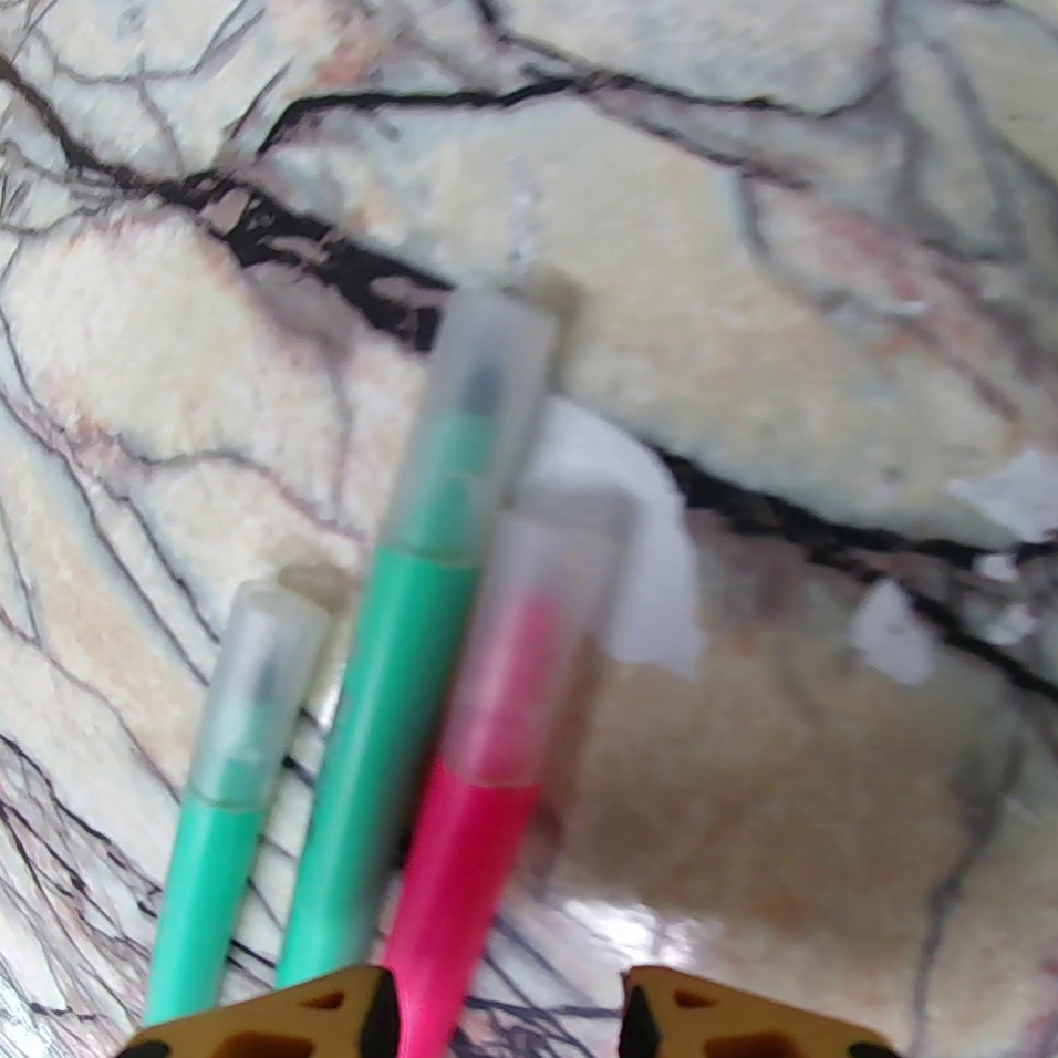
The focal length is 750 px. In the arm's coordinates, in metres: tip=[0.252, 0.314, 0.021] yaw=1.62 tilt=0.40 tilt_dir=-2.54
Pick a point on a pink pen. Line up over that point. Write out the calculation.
Pink pen: at (462, 841)
Where the gripper would land: (556, 867)
Offset right in the picture ~ -0.012 m
Offset up in the picture ~ 0.010 m
Picture right, in the arm's axes = (cos(yaw), sin(yaw)) = (cos(1.62), sin(1.62)) = (-0.049, 0.999)
Picture up, in the arm's axes = (-sin(yaw), cos(yaw)) = (-0.999, -0.049)
Move = offset right * picture right + offset up * picture up = -0.012 * (-0.049, 0.999) + 0.010 * (-0.999, -0.049) = (-0.009, -0.012) m
Target = tip + move = (0.252, 0.314) + (-0.009, -0.012) = (0.243, 0.302) m
Distance to move = sqrt((-0.009)**2 + (-0.012)**2) = 0.015 m
Already lined up (within 0.02 m)? 0.015 < 0.02, so yes
